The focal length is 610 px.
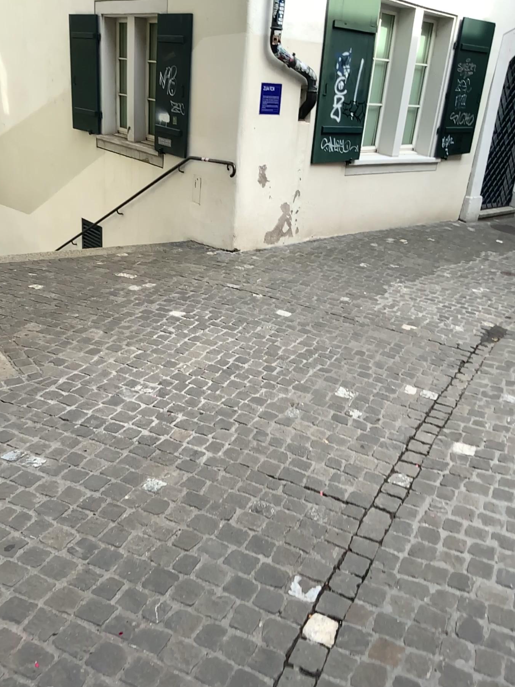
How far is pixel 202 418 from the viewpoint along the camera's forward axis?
3.06 meters

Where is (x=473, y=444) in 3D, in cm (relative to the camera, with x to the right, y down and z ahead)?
(108, 51, 305)

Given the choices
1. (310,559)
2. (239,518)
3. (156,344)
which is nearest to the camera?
(310,559)

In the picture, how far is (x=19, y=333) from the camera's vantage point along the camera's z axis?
385 centimetres

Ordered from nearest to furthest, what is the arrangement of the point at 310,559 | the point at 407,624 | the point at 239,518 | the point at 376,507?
the point at 407,624, the point at 310,559, the point at 239,518, the point at 376,507

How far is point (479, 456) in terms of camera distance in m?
2.94

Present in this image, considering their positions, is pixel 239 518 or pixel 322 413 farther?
pixel 322 413

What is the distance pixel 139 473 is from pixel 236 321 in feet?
6.19

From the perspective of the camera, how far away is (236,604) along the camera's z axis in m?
1.94

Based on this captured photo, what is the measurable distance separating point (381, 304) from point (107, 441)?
2873 mm

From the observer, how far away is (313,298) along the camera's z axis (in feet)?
16.0

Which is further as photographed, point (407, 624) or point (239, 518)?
point (239, 518)

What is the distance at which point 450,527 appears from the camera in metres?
2.41

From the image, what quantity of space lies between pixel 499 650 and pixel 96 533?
1.37 meters

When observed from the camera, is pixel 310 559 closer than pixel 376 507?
Yes

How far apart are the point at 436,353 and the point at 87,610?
3021mm

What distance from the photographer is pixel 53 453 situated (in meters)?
2.64

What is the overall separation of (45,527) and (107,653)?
61 cm

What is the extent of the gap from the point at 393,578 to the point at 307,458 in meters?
0.79

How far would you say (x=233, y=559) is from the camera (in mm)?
2139

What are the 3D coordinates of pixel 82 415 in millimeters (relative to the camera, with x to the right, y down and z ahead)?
(-855, 353, 2960)

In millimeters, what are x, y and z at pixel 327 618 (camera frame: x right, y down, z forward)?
(221, 866, 1922)

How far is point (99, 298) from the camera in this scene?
4.55m
